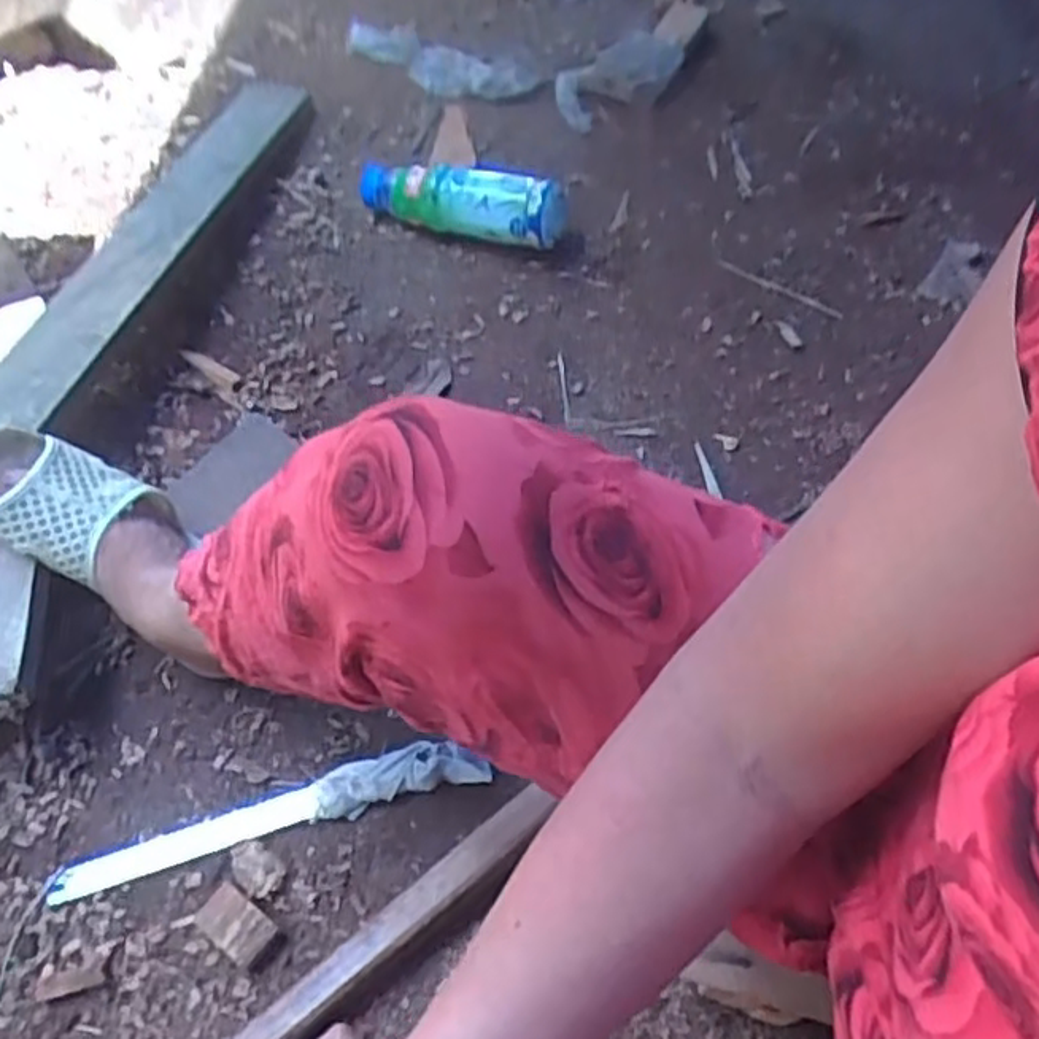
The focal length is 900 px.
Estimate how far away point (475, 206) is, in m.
0.860
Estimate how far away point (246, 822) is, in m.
0.591
